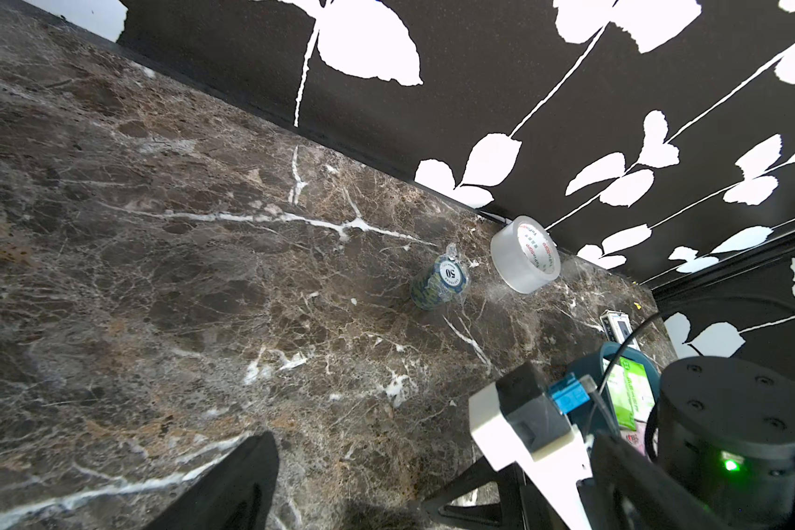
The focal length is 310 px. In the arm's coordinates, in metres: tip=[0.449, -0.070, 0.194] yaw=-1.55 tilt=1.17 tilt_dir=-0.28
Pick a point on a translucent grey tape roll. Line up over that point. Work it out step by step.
Translucent grey tape roll: pixel (511, 259)
Spot straight below the gripper: (294, 481)
Error right in the picture ≈ 0.216 m
Error up in the picture ≈ 0.247 m
Picture right, in the arm's axes = (cos(yaw), sin(yaw)) = (cos(-1.55), sin(-1.55)) = (0.021, -1.000)
Picture up, in the arm's axes = (-sin(yaw), cos(yaw)) = (1.000, 0.021)
Move = error right × picture right + error up × picture up = 0.216 × (0.021, -1.000) + 0.247 × (1.000, 0.021) = (0.252, -0.211) m
New position = tip + move = (0.449, -0.070) + (0.252, -0.211) = (0.701, -0.281) m
Distance to move = √(0.252² + (-0.211)²) = 0.329 m
Lined up already (within 0.02 m)? 0.329 ≥ 0.02, so no
